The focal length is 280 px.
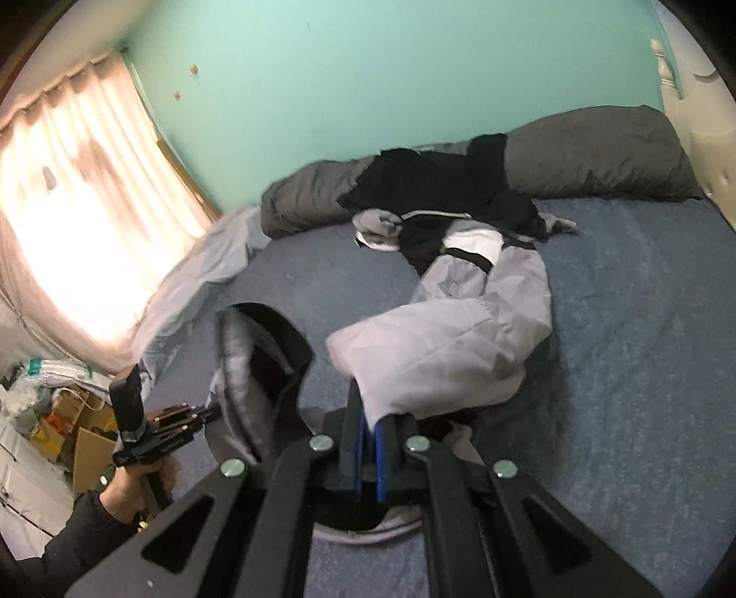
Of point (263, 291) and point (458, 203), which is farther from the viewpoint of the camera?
point (263, 291)

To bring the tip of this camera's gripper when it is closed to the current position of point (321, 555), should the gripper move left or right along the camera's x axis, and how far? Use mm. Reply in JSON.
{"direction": "left", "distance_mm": 73}

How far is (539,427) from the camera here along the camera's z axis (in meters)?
0.333

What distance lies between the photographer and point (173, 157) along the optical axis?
144.8 cm

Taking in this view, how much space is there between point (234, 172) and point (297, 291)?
1.200 metres

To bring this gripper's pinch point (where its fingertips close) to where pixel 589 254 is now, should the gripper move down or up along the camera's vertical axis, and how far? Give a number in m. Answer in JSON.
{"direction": "up", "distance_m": 0.179}

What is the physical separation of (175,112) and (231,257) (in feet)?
4.098

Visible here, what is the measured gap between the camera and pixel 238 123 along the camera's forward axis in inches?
47.08

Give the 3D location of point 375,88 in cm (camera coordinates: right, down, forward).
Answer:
(2.3, -93.9, 88.9)

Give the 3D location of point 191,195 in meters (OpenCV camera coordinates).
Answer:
(-1.305, -0.880, 1.641)

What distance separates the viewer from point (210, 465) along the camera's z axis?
20.40 inches

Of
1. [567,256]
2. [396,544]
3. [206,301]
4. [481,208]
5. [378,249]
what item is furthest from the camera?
[206,301]

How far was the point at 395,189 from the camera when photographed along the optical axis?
32.38 inches

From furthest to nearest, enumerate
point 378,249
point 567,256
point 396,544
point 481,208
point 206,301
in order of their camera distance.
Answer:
1. point 206,301
2. point 378,249
3. point 481,208
4. point 567,256
5. point 396,544

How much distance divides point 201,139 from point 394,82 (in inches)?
51.84

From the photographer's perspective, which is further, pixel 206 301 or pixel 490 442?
pixel 206 301

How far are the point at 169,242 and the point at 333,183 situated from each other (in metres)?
1.331

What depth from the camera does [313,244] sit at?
3.601ft

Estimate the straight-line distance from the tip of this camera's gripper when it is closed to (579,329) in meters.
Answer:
0.469

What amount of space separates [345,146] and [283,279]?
0.712m

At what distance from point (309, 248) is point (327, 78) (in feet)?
2.597

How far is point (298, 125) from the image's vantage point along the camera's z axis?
113.5 cm

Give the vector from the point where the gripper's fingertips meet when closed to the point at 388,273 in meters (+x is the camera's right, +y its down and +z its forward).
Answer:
(0.050, -0.148, 0.620)

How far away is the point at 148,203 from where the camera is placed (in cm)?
137.1

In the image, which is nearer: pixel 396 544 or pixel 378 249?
pixel 396 544

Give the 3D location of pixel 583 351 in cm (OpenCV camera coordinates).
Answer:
(36.2, 6.1, 37.6)

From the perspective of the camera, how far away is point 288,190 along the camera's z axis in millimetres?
1151
